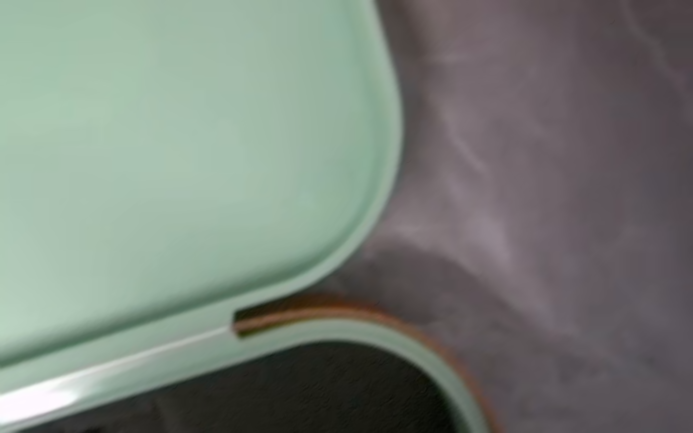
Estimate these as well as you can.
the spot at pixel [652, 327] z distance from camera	11.7 cm.
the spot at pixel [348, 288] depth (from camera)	10.4 cm.
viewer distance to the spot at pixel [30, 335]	8.9 cm.
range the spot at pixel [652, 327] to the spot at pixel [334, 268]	5.9 cm.
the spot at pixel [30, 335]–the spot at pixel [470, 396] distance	7.9 cm.
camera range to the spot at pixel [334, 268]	10.1 cm.
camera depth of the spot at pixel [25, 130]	8.9 cm.
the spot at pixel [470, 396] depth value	10.4 cm.
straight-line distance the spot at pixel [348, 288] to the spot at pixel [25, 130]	6.4 cm.
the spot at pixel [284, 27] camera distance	10.0 cm.
